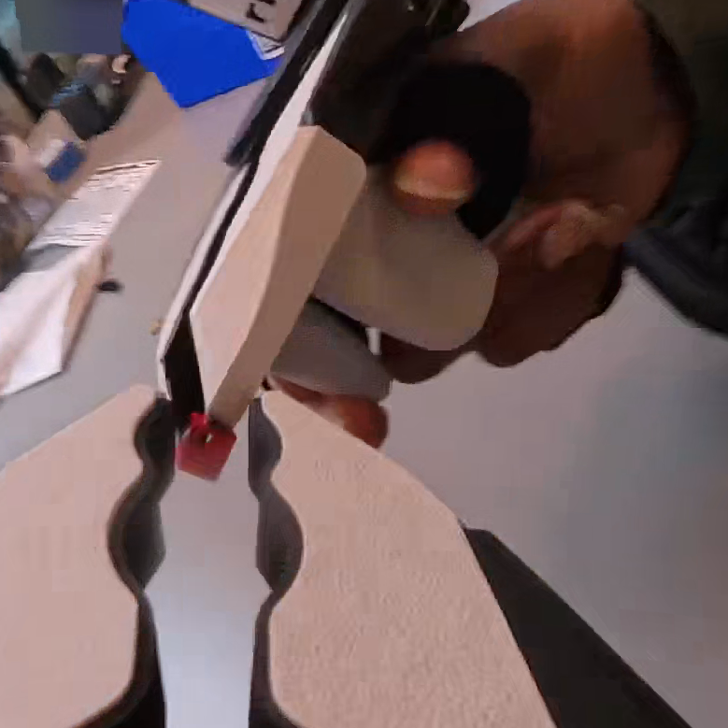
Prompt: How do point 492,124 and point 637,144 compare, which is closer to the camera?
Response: point 492,124

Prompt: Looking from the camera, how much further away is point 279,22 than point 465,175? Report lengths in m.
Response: 0.078

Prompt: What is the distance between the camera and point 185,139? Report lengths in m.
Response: 0.672

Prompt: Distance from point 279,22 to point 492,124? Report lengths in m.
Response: 0.104

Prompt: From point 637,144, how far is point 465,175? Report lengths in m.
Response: 0.083

